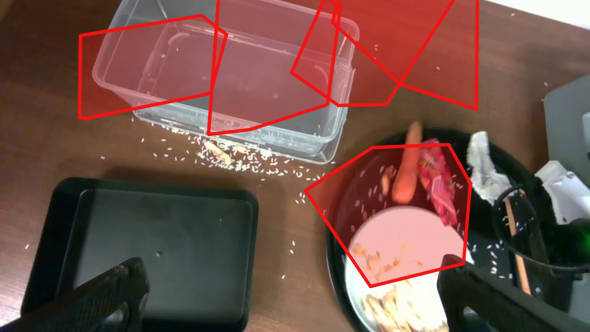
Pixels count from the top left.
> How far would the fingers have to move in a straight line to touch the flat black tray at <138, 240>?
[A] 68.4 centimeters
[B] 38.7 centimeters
B
